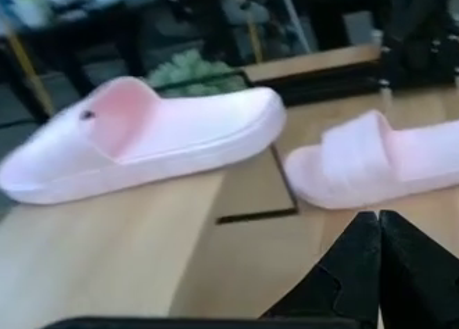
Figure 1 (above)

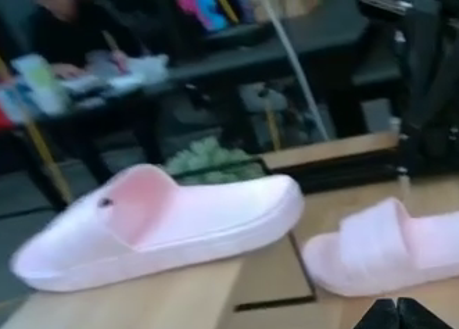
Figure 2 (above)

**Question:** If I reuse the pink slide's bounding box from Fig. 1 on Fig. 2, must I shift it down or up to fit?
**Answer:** down

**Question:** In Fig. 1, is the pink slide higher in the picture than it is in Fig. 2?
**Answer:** yes

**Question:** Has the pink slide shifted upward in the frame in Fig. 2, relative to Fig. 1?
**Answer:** no

